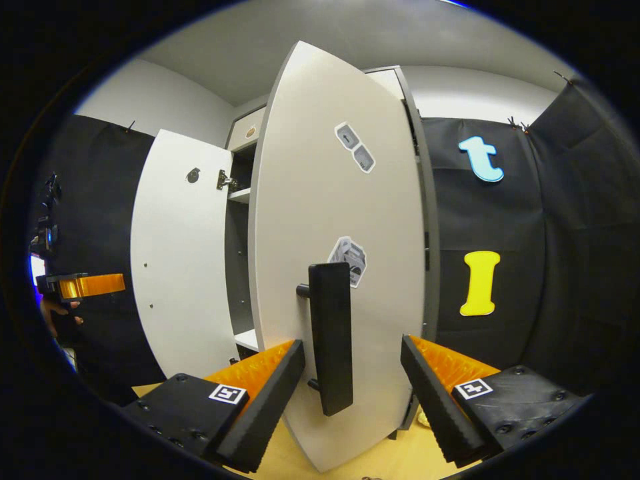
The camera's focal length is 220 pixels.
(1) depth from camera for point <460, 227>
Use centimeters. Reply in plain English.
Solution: The depth of point <460, 227> is 75.9 centimeters.
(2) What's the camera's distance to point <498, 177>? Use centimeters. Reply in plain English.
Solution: The distance between the lens and point <498, 177> is 68.8 centimeters.
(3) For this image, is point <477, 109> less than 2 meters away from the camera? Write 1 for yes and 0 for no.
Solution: 1
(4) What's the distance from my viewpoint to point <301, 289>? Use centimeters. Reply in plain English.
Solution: From the lens, point <301, 289> is about 14.3 centimeters away.
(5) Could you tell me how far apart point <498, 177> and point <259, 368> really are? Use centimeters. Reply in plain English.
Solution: The straight-line distance between point <498, 177> and point <259, 368> is 112.6 centimeters.
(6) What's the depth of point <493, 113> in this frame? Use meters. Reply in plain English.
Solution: Along the camera's viewing axis, point <493, 113> is 0.699 meters out.
